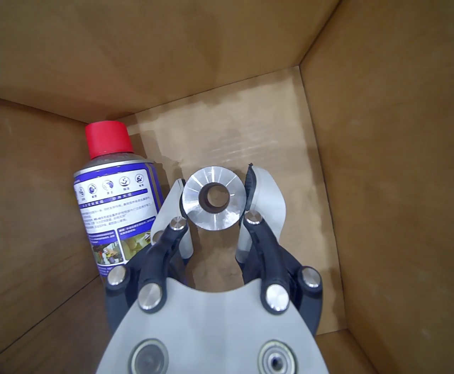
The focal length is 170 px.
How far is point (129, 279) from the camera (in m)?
0.069
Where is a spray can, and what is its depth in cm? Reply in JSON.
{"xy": [117, 188], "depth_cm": 11.7}
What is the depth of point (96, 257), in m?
0.122
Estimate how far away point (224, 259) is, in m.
0.181
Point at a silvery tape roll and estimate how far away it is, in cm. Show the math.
Location: (210, 217)
Endpoints: (214, 166), (214, 230)
Size in pixels = 230 − 166 = 64 px
Real size ≈ 4.1 cm
Depth = focal length × real size / size in pixels = 170 × 4.1 / 64 = 10.9 cm
